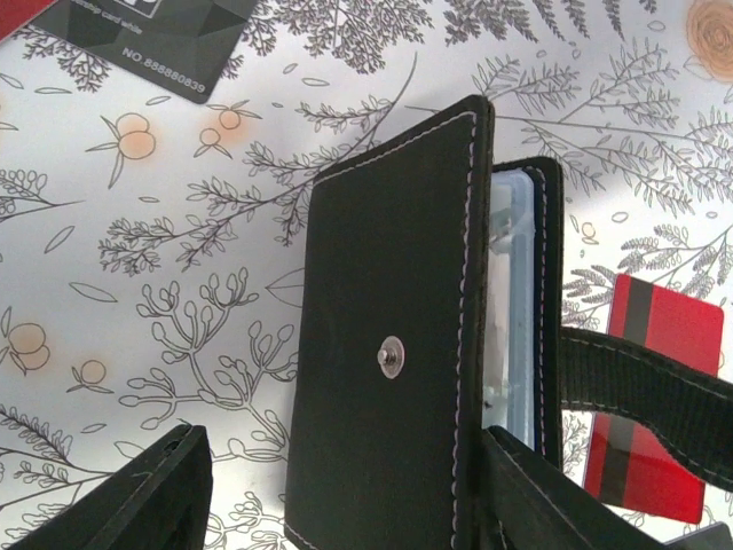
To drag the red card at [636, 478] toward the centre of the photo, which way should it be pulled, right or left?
Left
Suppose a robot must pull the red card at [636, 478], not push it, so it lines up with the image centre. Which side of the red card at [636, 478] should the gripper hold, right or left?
Left
